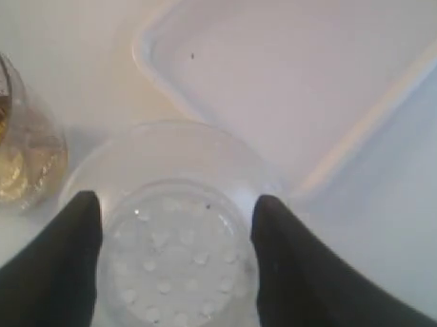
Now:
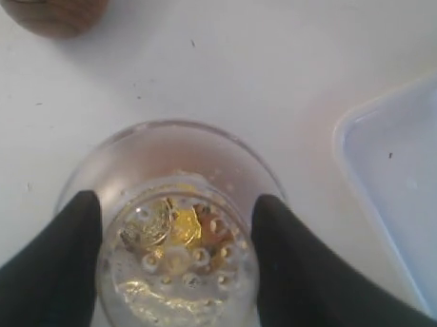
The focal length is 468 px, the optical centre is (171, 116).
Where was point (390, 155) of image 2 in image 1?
[192, 56]
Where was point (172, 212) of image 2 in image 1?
moved
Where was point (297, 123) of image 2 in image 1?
[105, 52]
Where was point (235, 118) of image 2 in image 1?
[49, 64]
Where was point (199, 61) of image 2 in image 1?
[5, 25]
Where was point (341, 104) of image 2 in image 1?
[139, 25]
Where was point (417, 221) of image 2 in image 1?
[228, 102]
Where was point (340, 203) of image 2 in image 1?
[159, 108]
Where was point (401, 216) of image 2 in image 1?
[214, 102]
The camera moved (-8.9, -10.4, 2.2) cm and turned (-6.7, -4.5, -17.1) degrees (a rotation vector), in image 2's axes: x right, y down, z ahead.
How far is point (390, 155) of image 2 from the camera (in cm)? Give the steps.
Same point in image 1: (192, 56)
Lens distortion: small
With the camera's turn undone = (192, 56) rotated by (6.7, 4.5, 17.1) degrees = (255, 14)
Parallax in y = 14 − 155 = -141 px
Pixels from centre = 14 − 116 = -102 px
Depth = (focal length × move down − pixels from centre × move ahead) / parallax = (468 × (-10.4) − (-102) × 2.2) / (-141) = (-4867.2 − (-224.4)) / (-141) = -4642.8 / (-141) = 32.9 cm
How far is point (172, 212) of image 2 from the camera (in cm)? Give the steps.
Same point in image 1: it moved, so can't triangulate
Estimated depth ≈ 10.5 cm
